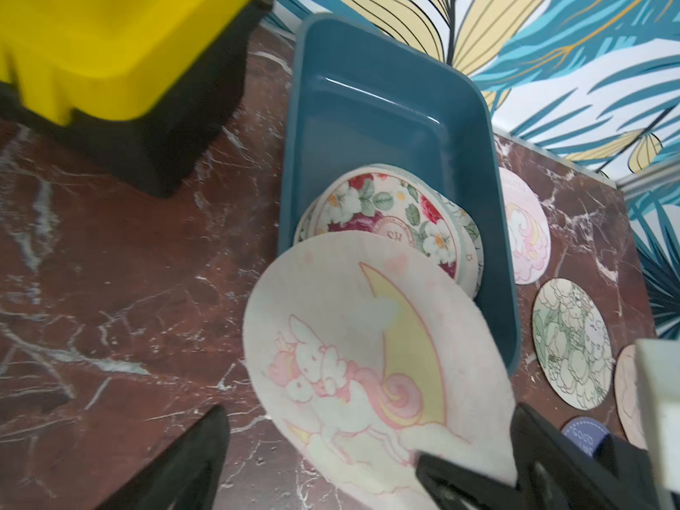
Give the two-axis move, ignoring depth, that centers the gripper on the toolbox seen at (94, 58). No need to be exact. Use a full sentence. For the TCP to aim directly at the toolbox seen at (94, 58), the required in-plane correction is 4 inches to the left and 4 inches up.
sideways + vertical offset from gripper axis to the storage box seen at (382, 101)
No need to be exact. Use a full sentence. The in-plane displacement from the gripper axis to the storage box seen at (382, 101) amounts to 1 inch to the right and 3 inches up.
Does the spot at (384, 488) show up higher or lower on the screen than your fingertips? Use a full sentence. In the image, the spot at (384, 488) appears lower than the fingertips.
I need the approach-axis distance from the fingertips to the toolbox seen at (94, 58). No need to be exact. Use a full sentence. Along where the gripper points, the separation between its tips and the toolbox seen at (94, 58) is 3 inches.
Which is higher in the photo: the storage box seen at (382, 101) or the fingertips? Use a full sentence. The storage box seen at (382, 101) is higher in the photo.
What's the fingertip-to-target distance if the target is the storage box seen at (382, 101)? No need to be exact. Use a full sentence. From the end effector fingertips to the storage box seen at (382, 101) it is 15 inches.
